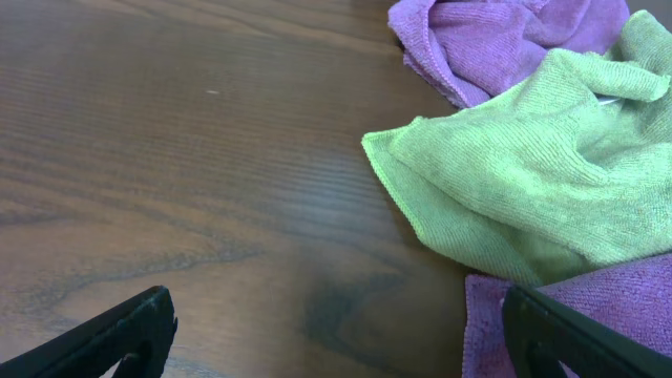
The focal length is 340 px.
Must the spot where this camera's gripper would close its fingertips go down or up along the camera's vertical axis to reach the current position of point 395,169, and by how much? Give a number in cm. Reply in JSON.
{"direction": "up", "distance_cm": 4.6}

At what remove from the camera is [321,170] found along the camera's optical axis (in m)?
0.218

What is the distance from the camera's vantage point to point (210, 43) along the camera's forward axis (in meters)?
0.269

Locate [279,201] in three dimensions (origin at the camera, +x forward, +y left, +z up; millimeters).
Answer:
(205, 32, -8)

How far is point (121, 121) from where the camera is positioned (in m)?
0.224

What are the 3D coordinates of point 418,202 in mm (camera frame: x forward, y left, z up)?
(200, -50, -9)

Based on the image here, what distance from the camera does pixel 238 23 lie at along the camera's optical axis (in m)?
0.284

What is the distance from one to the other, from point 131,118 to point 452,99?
0.225 metres

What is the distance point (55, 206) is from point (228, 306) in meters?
0.117

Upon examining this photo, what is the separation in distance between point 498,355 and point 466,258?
1.95 inches

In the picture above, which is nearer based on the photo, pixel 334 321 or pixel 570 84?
pixel 334 321

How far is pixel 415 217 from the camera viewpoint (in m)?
0.195

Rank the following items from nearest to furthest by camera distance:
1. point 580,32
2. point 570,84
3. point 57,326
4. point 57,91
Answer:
point 57,326 < point 570,84 < point 57,91 < point 580,32

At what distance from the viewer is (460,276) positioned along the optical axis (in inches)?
7.52

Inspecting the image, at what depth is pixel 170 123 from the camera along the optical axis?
227 mm

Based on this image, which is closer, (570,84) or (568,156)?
(568,156)

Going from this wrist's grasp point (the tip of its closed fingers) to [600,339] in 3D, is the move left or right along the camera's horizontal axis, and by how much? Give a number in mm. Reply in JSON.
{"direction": "right", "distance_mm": 50}

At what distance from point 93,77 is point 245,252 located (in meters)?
0.176

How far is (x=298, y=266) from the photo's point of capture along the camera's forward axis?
7.34 inches

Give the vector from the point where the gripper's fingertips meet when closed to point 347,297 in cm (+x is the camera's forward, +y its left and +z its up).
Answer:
(8.5, -0.8, -2.3)

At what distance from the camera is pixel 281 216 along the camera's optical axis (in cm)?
20.0

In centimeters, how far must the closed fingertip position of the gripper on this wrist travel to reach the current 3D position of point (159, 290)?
4.7

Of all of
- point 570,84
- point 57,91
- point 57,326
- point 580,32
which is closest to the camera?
point 57,326

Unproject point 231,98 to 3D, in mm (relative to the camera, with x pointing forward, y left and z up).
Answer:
(242, 72, 64)

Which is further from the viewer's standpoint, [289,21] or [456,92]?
[289,21]

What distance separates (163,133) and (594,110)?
0.873 ft

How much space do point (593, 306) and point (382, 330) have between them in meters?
0.096
